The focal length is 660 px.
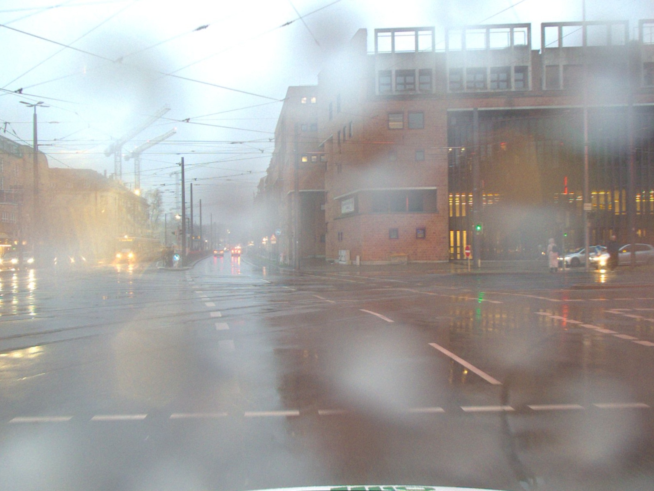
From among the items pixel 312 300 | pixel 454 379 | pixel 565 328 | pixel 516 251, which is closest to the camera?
pixel 454 379

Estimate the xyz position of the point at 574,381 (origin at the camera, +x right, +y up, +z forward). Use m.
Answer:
(2.95, -1.54, 7.81)

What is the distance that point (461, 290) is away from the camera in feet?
74.5

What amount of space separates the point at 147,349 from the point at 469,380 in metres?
5.00

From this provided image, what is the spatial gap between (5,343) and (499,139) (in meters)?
50.1

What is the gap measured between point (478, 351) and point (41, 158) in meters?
24.3

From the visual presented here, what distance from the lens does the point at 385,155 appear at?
58.9 m

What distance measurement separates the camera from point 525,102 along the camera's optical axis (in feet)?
189

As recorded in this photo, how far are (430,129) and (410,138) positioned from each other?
75.6 inches

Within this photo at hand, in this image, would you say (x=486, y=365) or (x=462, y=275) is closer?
(x=486, y=365)

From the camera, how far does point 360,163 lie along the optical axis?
59.2 meters

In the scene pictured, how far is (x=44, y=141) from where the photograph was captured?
28.3 meters

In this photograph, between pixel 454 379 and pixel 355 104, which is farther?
pixel 355 104

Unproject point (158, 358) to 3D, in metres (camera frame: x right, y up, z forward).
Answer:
(-2.39, -1.53, 9.48)

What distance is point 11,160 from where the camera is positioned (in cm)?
2480

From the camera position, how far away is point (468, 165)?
57.7 metres

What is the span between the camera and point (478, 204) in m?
50.3

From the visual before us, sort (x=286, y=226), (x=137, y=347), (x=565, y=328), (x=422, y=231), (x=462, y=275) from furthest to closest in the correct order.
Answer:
(x=286, y=226) → (x=422, y=231) → (x=462, y=275) → (x=565, y=328) → (x=137, y=347)

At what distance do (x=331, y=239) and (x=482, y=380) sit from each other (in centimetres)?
6644

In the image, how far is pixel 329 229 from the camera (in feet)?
244

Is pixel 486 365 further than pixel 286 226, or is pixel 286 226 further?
pixel 286 226

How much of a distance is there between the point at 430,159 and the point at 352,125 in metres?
8.37

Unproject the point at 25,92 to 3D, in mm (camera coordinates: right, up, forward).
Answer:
(-11027, 5339, 24508)
